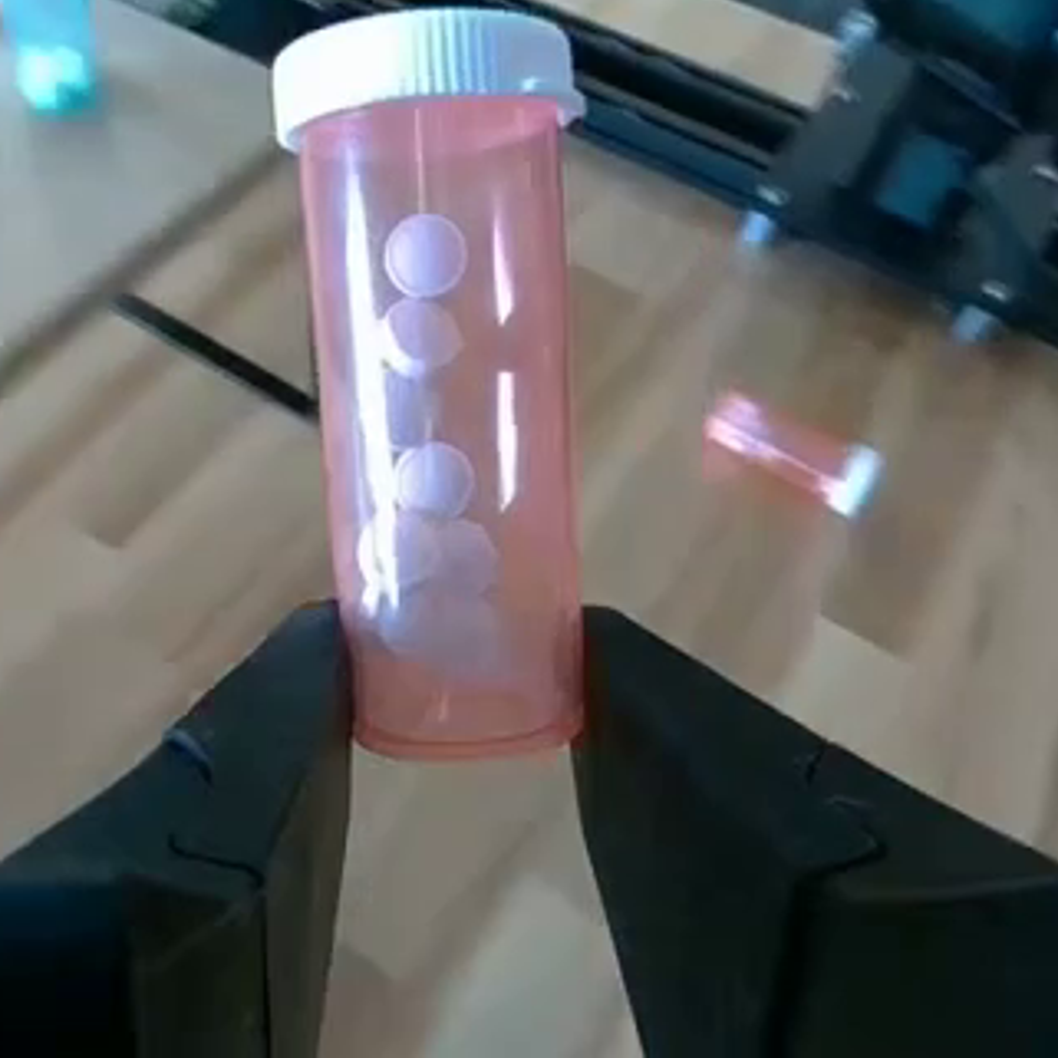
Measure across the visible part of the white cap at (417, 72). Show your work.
True size ≈ 2.7 cm
Endpoints: (276, 88), (571, 56)
Size in the image = √((571 − 276)² + (88 − 56)²) = 297 px
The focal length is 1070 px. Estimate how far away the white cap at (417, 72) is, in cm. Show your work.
Distance = focal length × true size ÷ size in the image = 1070 × 2.7 ÷ 297 = 9.7 cm
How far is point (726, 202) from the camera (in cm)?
52.9
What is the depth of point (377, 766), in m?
0.347
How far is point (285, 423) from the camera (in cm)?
43.0
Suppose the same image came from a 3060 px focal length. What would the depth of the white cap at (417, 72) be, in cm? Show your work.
Distance = focal length × true size ÷ size in the image = 3060 × 2.7 ÷ 297 = 27.8 cm
